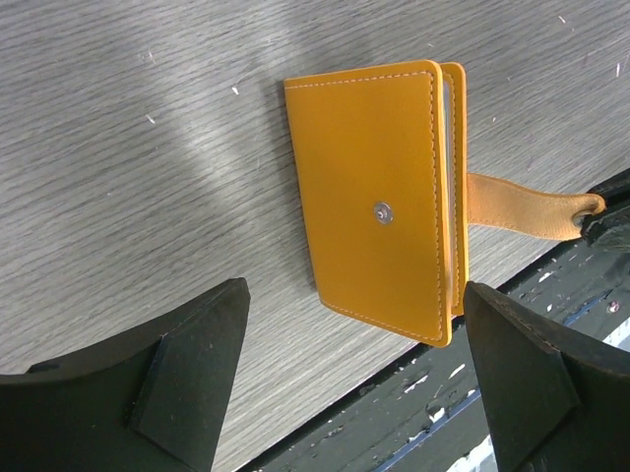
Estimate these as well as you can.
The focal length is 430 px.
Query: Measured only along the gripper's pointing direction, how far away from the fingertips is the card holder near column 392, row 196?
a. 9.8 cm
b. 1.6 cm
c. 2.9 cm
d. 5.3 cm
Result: c. 2.9 cm
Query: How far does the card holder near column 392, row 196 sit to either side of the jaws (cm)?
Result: right: 1.4 cm
